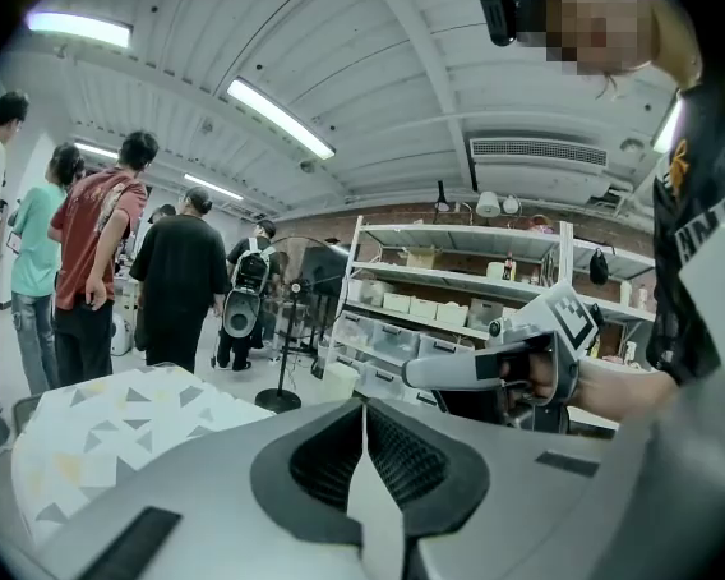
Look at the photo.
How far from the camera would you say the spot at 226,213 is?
4568 millimeters
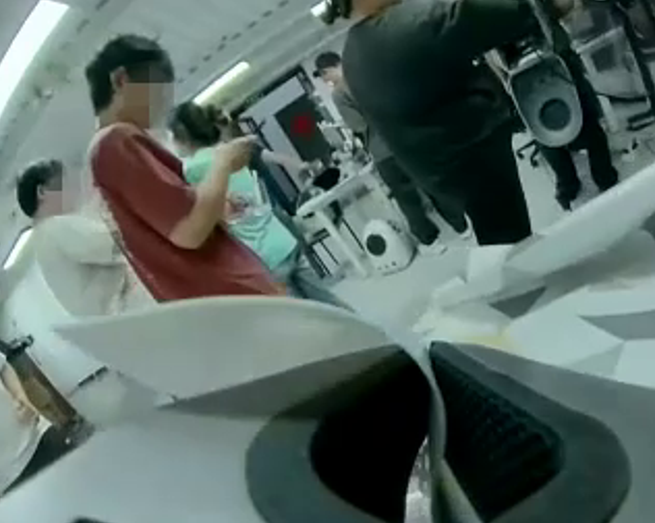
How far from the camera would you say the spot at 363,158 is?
2458 millimeters
